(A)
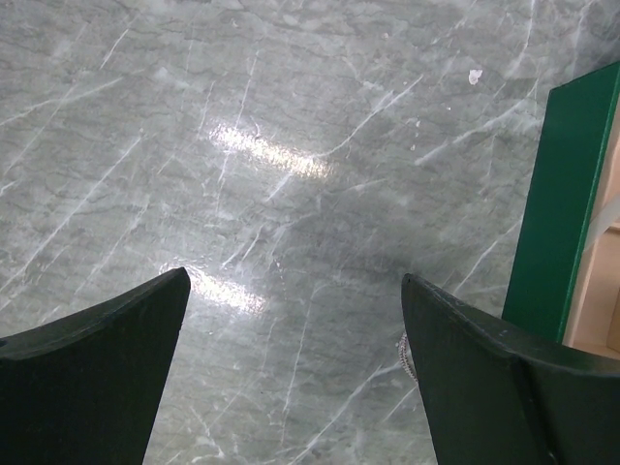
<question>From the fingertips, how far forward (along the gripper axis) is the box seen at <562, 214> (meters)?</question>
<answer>0.070</answer>
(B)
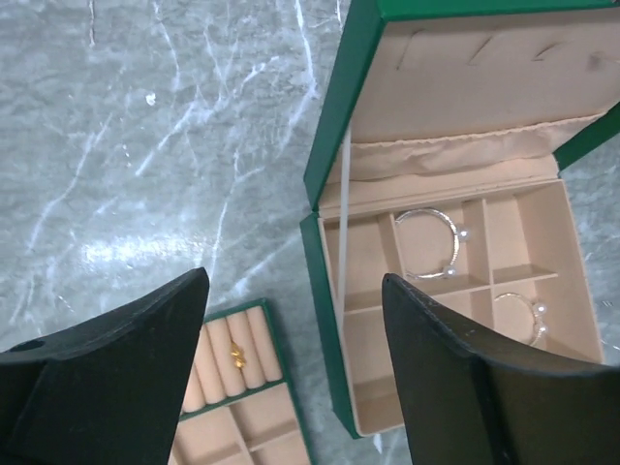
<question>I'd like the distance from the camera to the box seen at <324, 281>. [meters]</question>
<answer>0.287</answer>
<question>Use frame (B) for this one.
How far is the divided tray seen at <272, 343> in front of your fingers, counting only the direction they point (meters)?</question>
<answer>0.047</answer>
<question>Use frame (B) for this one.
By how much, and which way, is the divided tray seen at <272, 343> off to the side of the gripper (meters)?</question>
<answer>left: 0.024</answer>
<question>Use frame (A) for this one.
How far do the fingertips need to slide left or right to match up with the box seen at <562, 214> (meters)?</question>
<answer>right: 0.153</answer>
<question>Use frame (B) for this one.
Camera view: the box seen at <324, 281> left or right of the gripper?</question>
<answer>right</answer>
